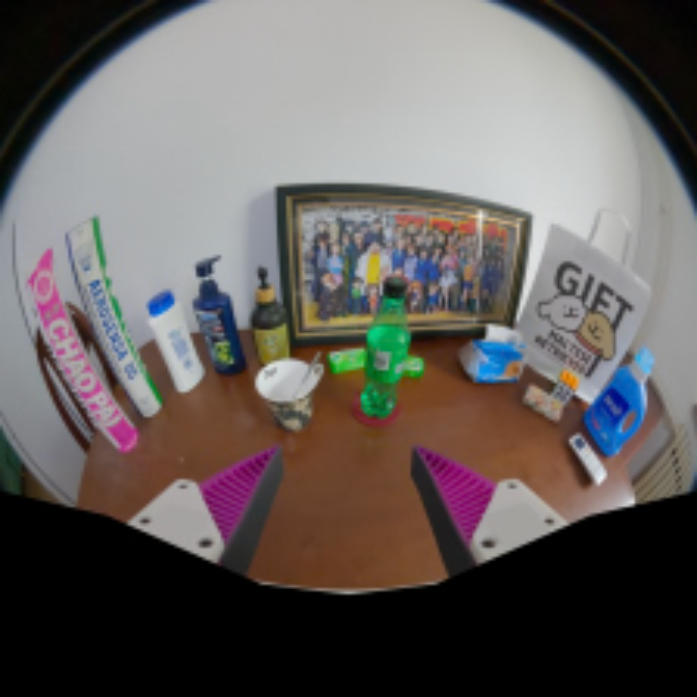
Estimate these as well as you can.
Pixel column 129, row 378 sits 14 in from the camera.
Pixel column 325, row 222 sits 20 in from the camera.
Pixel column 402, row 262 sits 22 in from the camera.
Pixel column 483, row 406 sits 19 in from the camera.
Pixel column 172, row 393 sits 19 in from the camera.
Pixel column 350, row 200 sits 19 in from the camera.
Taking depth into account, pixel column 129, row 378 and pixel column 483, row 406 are 27 in apart.
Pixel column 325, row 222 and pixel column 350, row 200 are 3 in apart.
